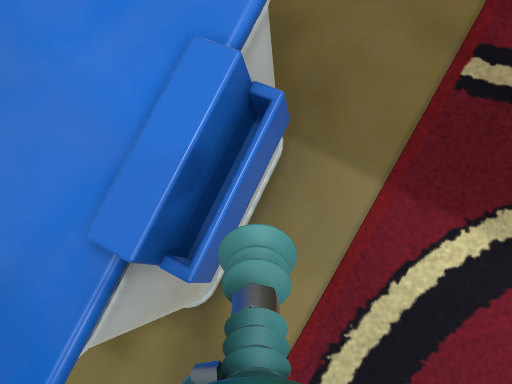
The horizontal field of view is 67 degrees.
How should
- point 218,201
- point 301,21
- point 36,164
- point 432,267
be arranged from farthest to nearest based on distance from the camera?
point 301,21 → point 432,267 → point 218,201 → point 36,164

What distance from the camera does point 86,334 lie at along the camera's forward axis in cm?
16.0

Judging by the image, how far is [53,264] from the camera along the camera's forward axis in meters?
0.165

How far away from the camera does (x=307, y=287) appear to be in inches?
14.74

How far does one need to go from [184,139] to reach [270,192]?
0.245 metres

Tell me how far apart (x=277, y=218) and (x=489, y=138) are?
218mm

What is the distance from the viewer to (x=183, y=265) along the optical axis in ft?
0.573

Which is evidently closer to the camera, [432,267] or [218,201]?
[218,201]

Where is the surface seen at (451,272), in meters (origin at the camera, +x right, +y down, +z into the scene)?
(0.177, 0.073, 0.353)

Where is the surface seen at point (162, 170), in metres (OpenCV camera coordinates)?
(-0.038, -0.009, 0.160)

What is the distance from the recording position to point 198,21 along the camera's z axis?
18.0cm

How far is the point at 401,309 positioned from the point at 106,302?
277mm

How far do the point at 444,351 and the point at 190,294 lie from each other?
0.226m

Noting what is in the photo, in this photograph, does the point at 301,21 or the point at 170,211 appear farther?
the point at 301,21

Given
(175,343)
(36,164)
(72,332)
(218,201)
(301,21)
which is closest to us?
(72,332)

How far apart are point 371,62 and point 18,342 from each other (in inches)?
15.43

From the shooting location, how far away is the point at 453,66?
395 millimetres

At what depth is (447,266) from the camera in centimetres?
35.4

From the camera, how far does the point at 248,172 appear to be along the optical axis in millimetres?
184

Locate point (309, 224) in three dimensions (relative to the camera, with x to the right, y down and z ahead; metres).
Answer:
(0.053, 0.032, 0.387)

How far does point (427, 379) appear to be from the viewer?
337mm

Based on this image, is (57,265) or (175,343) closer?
(57,265)

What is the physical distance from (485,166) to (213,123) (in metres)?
0.308
